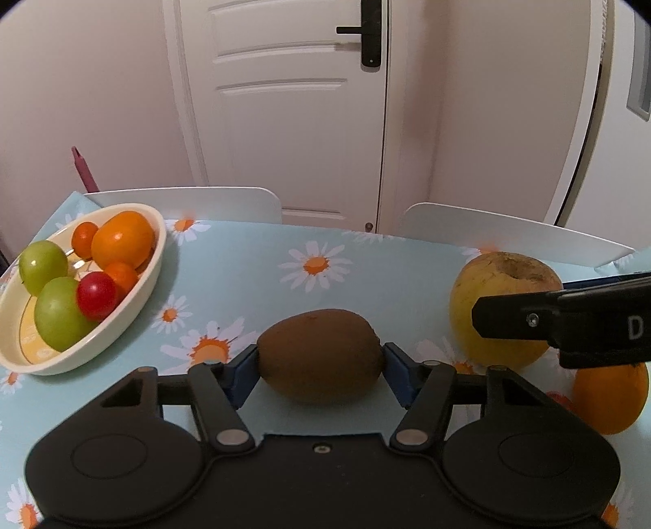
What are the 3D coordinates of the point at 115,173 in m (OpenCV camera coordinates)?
(-0.670, -0.350, 0.769)

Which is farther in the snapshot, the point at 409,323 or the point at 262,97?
the point at 262,97

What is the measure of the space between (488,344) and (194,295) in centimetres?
19.4

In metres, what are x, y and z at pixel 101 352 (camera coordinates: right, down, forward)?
(-0.148, 0.048, 0.160)

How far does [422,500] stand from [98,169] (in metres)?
1.029

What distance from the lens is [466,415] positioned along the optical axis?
0.460ft

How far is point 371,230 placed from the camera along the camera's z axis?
4.182 ft

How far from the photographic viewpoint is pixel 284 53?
0.808 m

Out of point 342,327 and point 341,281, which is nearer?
point 342,327

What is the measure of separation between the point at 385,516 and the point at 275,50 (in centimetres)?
113.7

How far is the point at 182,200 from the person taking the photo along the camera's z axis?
262 millimetres

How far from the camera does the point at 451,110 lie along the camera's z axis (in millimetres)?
712

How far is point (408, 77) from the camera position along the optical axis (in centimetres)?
79.8

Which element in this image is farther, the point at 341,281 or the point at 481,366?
the point at 341,281

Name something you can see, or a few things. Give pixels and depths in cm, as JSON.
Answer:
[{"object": "black lever handle", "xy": [370, 30], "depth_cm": 69.5}]

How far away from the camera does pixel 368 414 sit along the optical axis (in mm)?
146

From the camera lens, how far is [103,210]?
250mm

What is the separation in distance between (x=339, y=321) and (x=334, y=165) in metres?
1.058
